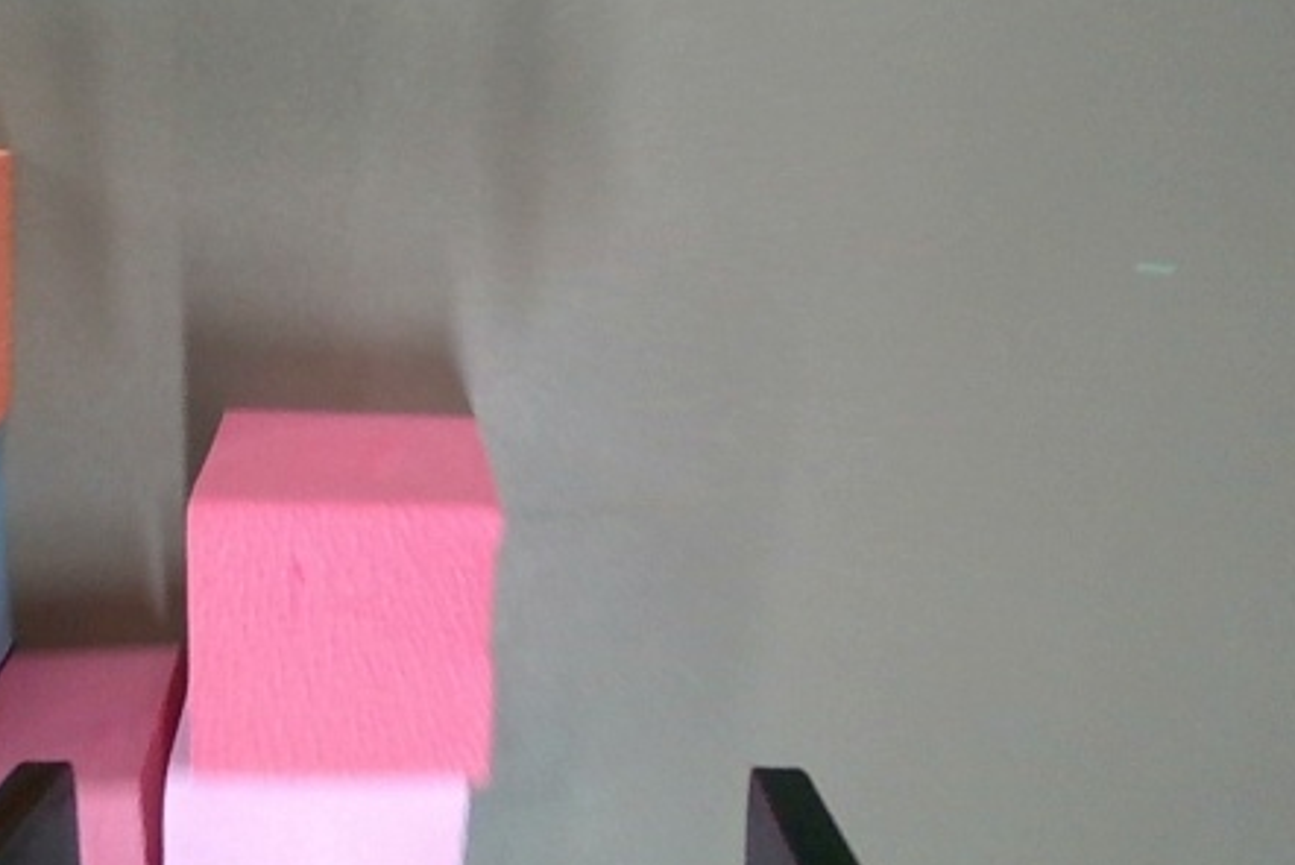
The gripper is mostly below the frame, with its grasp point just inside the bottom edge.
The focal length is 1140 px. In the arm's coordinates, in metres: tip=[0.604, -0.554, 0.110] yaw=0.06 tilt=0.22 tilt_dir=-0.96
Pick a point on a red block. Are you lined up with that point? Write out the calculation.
Red block: pixel (341, 529)
Where the gripper would land: (397, 663)
Gap right in the image ≈ -0.009 m
Gap up in the image ≈ 0.027 m
Image right, in the arm's axes = (cos(yaw), sin(yaw)) = (cos(0.06), sin(0.06)) = (0.998, 0.060)
Image up, in the arm's axes = (-sin(yaw), cos(yaw)) = (-0.060, 0.998)
Move = gap right × image right + gap up × image up = -0.009 × (0.998, 0.060) + 0.027 × (-0.060, 0.998) = (-0.011, 0.026) m
New position = tip + move = (0.604, -0.554) + (-0.011, 0.026) = (0.593, -0.528) m
Distance to move = √((-0.011)² + 0.026²) = 0.028 m
Lined up (within 0.02 m)? 0.028 ≥ 0.02, so no
